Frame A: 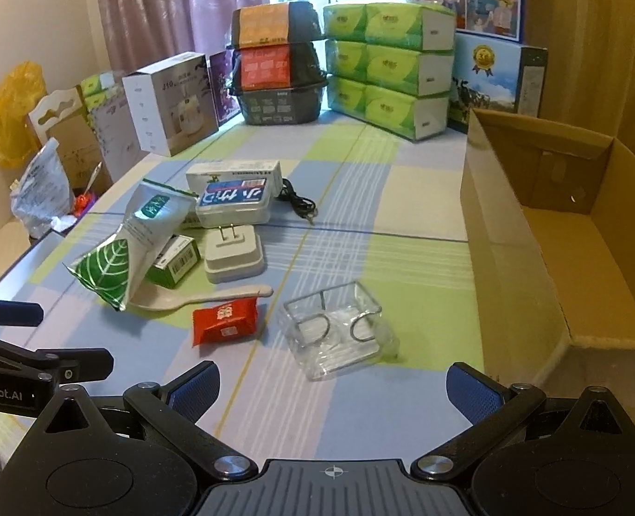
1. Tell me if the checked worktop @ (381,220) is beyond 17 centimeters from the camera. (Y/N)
Y
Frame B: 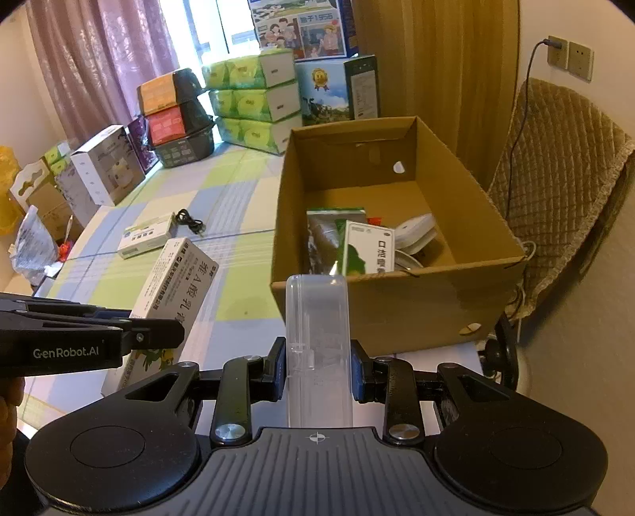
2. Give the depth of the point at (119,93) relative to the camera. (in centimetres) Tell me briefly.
Roughly 120.5 centimeters from the viewpoint.
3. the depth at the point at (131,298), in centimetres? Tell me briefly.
About 42.6 centimeters from the camera.
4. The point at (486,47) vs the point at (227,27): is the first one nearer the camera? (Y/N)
Y
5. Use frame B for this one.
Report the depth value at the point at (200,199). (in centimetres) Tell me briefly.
Somewhere near 59.0 centimeters.
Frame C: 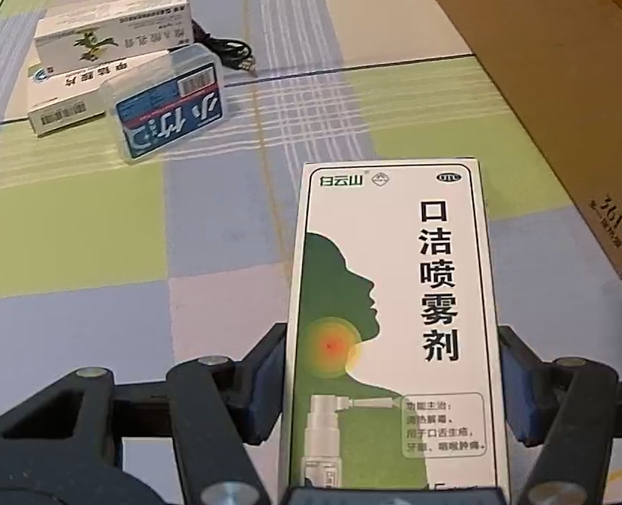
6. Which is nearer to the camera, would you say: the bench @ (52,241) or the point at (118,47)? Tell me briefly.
It looks like the bench @ (52,241) is nearer.
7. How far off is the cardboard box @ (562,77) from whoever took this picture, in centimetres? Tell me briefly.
Roughly 32.0 centimeters.
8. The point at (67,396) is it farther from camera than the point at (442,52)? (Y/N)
N
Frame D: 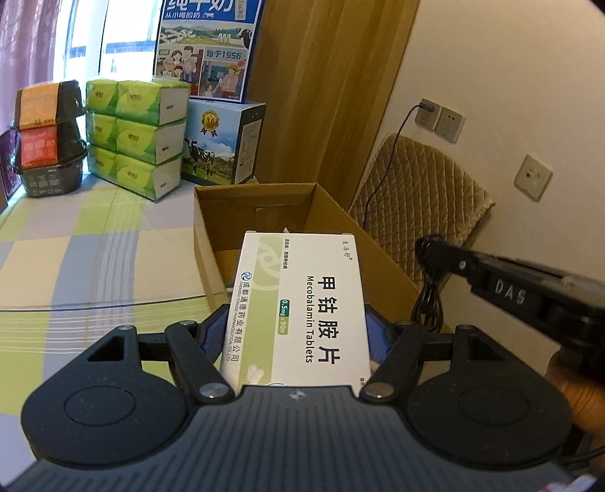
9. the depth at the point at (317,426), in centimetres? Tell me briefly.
Depth: 5.0 centimeters.
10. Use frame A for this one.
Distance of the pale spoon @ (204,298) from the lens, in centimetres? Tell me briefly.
Maybe 33.9 centimeters.
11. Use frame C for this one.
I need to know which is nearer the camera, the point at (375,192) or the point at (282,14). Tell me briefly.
The point at (375,192), by the look of it.
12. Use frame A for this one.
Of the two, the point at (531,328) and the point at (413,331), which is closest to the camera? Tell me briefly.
Going with the point at (531,328).
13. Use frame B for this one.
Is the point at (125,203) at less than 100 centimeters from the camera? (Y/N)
Y
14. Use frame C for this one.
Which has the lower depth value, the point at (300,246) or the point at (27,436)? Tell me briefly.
Should be the point at (27,436).
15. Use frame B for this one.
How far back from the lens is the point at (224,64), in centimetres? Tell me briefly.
55.3 centimeters.
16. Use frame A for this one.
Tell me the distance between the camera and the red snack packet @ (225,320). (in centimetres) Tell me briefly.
Around 28.9 centimeters.
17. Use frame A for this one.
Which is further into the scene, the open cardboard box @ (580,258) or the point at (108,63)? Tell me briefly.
It would be the point at (108,63).
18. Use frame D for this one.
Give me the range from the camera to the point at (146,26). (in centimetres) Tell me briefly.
109.9 centimeters, roughly.
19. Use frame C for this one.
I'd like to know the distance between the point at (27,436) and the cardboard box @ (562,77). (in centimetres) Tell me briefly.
About 34.7 centimeters apart.
